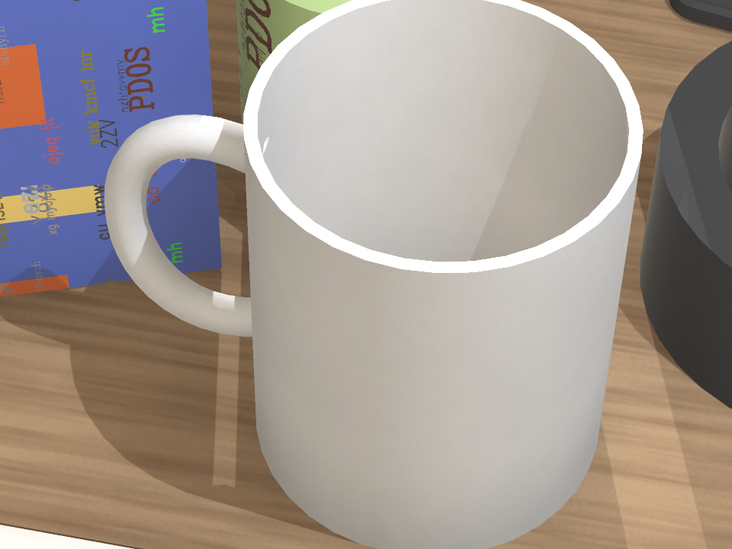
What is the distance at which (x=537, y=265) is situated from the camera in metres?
0.457

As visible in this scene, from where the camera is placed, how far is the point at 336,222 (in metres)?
0.554

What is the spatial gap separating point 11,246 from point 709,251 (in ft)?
0.578

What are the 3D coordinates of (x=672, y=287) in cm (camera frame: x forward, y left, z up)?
(55.8, -7.7, -0.3)

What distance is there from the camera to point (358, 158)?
0.542m

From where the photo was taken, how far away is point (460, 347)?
471 millimetres

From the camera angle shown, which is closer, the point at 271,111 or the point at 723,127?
the point at 271,111

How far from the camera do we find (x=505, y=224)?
0.559 m

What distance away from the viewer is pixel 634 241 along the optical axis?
23.54 inches

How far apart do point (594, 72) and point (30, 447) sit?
0.169 metres

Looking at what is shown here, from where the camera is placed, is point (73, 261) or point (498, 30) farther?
point (73, 261)

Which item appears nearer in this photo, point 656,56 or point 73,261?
point 73,261

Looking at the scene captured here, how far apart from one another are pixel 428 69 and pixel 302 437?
0.091m

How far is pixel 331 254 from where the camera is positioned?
45.9 centimetres

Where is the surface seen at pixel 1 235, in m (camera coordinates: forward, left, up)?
(0.564, 0.093, 0.010)

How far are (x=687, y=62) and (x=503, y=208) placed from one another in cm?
11.5

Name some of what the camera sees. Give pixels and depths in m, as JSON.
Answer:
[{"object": "mug", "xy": [395, 344], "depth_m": 0.472}]

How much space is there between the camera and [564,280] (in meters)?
0.467
